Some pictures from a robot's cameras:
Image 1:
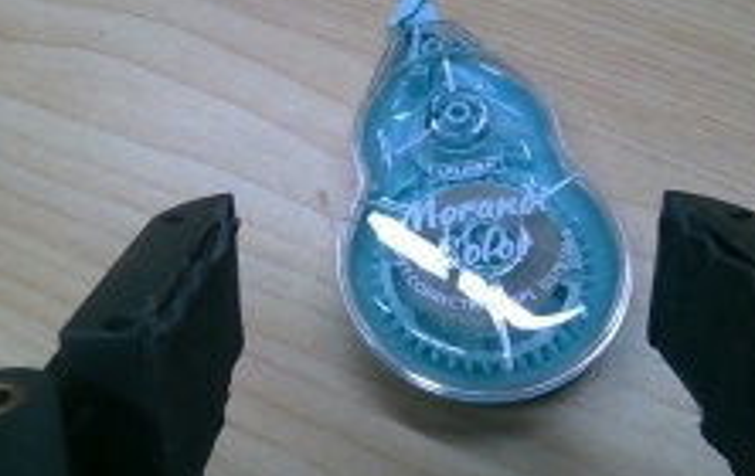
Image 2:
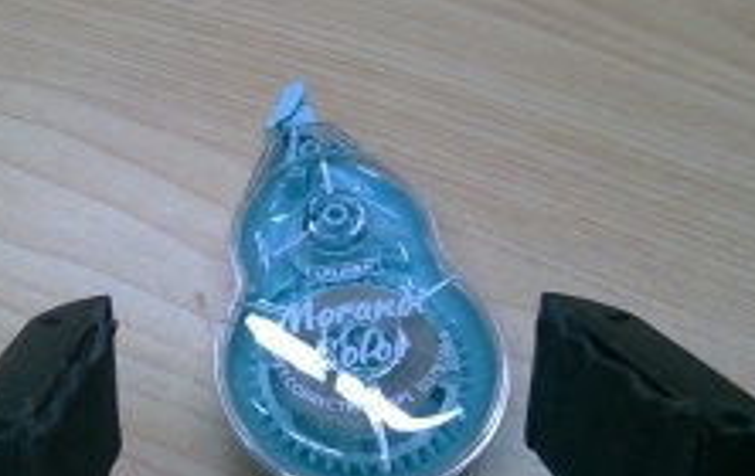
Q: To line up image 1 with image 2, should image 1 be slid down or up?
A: down
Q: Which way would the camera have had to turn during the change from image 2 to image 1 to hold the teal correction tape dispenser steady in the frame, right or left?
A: right
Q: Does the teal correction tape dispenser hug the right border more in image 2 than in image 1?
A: no
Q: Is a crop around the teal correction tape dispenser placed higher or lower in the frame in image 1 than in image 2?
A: higher
